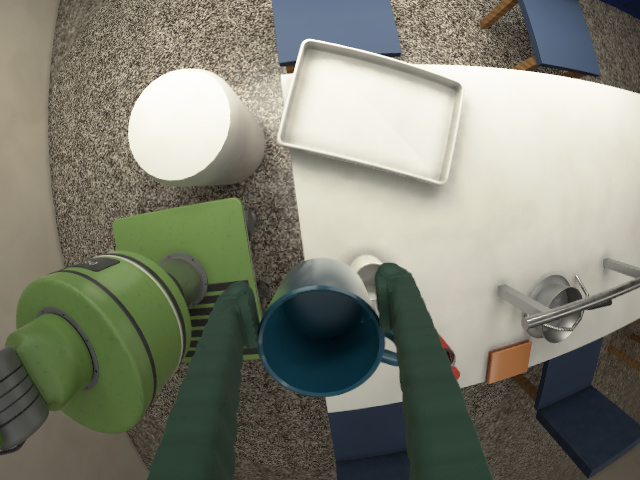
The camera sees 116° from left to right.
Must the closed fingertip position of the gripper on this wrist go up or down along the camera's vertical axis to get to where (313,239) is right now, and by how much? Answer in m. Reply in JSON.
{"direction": "up", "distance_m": 0.046}

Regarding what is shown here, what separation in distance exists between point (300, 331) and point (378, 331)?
0.116 m

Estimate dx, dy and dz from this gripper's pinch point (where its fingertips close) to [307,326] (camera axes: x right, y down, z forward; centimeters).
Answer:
(-0.9, 4.0, 7.3)

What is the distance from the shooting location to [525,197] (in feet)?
2.511

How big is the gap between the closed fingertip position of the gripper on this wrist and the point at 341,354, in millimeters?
70

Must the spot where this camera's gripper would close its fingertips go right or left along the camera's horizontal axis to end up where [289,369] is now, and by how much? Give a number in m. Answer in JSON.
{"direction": "left", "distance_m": 0.021}

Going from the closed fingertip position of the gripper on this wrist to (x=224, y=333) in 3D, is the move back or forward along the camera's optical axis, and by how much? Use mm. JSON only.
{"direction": "back", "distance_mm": 74}

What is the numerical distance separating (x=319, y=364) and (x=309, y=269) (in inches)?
3.30

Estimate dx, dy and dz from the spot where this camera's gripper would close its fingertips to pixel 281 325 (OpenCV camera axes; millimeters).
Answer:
(-32, 33, 48)

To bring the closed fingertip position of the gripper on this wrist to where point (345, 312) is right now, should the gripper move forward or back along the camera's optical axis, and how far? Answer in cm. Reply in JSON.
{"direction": "forward", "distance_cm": 7.0}

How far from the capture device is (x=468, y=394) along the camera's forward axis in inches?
67.01

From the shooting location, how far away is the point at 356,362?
239 millimetres

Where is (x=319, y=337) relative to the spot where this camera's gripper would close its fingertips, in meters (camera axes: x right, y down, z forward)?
(0.003, 0.052, 0.075)

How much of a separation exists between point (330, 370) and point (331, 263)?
91 mm

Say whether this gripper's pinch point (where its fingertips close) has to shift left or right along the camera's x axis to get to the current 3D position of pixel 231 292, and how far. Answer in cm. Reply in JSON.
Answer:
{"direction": "left", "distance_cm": 5.9}

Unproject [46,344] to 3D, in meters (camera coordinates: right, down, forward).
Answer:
(-0.428, 0.164, 0.343)

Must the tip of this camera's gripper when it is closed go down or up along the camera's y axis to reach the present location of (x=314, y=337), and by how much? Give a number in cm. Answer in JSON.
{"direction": "down", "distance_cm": 5.2}

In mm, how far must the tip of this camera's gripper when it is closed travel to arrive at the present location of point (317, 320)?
79

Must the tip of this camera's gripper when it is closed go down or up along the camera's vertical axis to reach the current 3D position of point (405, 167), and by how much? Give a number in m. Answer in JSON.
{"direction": "up", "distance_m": 0.223}

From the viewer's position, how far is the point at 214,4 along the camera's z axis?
1.311 m
